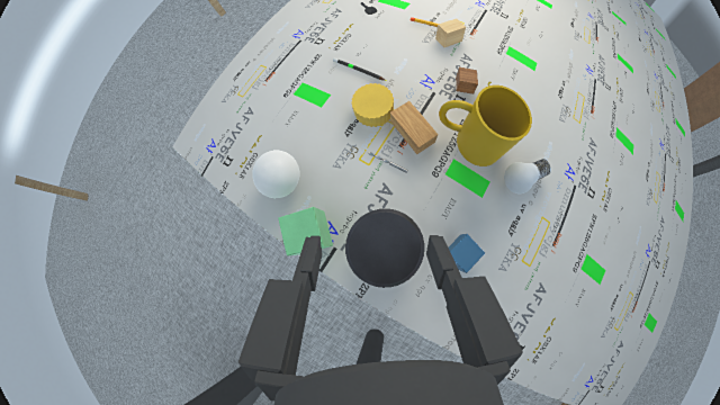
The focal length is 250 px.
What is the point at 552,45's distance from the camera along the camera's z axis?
34.3 cm

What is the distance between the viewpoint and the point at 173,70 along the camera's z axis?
1.64m

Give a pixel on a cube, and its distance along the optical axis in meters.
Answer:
(303, 228), 0.300 meters

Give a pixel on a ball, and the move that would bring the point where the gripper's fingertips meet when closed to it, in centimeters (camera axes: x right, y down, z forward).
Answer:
[276, 173], offset (-11.6, -6.5, 13.5)

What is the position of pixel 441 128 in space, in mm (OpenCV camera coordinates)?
(120, -109, 347)

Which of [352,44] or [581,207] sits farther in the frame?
[352,44]

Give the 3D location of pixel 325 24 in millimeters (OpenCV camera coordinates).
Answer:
(-69, -356, 412)

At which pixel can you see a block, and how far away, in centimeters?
(413, 127), 32.3 centimeters

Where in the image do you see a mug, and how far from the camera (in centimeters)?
[497,116], 30.0 centimeters

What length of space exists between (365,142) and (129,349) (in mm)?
2650

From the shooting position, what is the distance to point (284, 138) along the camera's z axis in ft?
1.24

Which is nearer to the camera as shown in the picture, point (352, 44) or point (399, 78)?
point (399, 78)

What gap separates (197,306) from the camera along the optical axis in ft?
4.09

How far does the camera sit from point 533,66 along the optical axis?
0.34 meters

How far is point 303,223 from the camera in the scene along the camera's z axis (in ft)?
0.99

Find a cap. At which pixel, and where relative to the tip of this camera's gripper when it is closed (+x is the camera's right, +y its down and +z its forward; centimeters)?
(372, 105), offset (0.8, -16.7, 16.9)

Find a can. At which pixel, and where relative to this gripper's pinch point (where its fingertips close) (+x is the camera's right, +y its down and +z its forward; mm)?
(385, 248), offset (13, 12, 56)

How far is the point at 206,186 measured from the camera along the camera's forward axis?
1.36m

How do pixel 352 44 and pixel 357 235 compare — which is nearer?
pixel 357 235

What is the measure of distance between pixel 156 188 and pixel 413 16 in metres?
1.93

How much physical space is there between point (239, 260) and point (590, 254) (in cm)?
143.9

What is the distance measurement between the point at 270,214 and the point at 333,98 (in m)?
0.21

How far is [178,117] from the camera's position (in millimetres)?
1505
